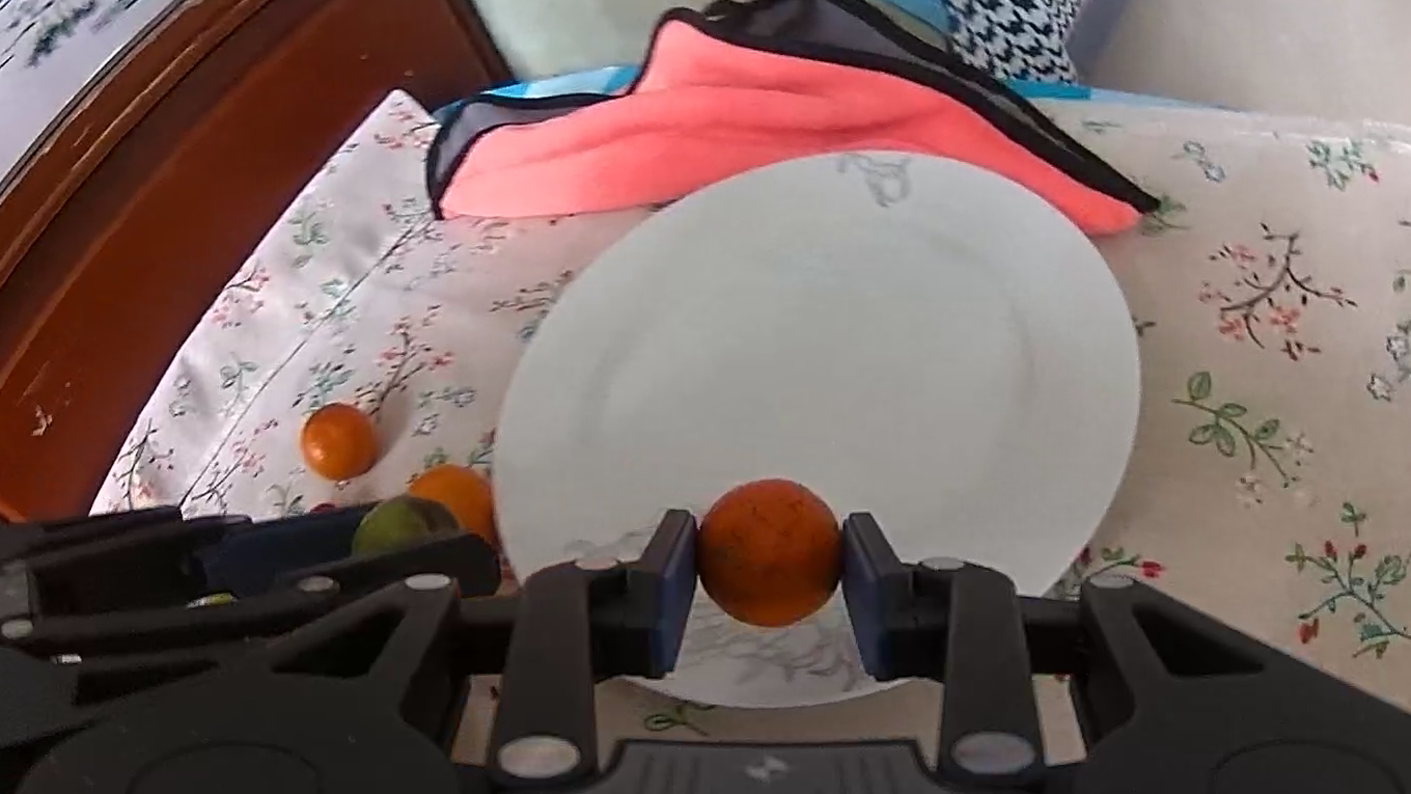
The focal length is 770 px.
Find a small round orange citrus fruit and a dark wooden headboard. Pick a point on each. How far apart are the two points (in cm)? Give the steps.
Small round orange citrus fruit: at (772, 556), depth ≈ 12.8 cm
Dark wooden headboard: at (161, 238), depth ≈ 32.5 cm
Offset in the image plane ≈ 34.5 cm
Depth offset = 32.5 - 12.8 = 19.7 cm
Total distance = √(offset in the image plane² + depth offset²) = √(34.5² + 19.7²) = 39.7 cm
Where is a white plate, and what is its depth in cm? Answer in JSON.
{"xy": [898, 336], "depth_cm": 24.2}
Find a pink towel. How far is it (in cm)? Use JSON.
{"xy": [714, 111], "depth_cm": 31.7}
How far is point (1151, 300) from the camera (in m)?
0.228
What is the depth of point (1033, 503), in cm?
18.6
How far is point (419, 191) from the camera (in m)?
0.416
